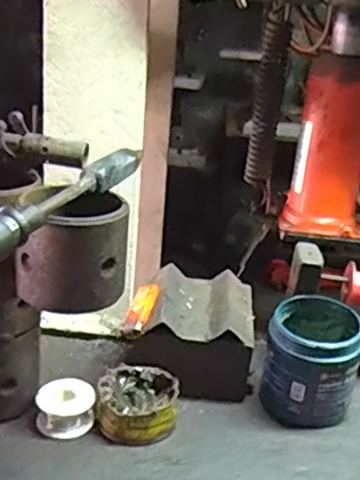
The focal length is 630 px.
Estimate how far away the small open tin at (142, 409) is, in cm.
60.6
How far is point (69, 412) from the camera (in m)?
0.58
